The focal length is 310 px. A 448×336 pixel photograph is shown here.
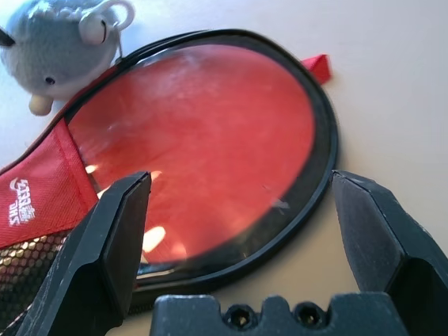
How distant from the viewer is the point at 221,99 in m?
0.209

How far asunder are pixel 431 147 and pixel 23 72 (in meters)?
0.260

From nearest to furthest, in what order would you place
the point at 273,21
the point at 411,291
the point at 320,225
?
1. the point at 411,291
2. the point at 320,225
3. the point at 273,21

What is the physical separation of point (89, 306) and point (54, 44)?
0.177m

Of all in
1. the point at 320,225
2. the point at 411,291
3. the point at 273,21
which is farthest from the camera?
the point at 273,21

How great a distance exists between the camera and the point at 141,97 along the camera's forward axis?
0.216 meters

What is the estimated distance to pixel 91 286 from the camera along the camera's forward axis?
3.02 inches

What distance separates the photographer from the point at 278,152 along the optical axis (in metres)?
0.184

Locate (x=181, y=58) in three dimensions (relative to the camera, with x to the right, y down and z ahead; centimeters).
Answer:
(-3.1, -8.1, 22.8)

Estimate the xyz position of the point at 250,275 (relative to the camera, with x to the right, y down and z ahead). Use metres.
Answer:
(0.013, 0.055, 0.160)

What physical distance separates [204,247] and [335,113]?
124 millimetres

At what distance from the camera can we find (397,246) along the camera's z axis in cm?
7.7

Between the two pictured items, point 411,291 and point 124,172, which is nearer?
point 411,291

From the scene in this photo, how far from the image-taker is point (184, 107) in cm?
20.9

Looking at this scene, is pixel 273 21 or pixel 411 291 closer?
pixel 411 291

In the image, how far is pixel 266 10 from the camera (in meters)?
0.267

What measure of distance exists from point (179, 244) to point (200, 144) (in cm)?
6.3

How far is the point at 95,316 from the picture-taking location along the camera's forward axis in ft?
0.258

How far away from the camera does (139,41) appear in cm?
26.5

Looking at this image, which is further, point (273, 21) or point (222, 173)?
point (273, 21)

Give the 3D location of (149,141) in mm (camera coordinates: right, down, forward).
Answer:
(-47, -17, 198)

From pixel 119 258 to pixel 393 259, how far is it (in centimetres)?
7.1

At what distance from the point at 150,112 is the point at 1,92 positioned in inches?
5.67
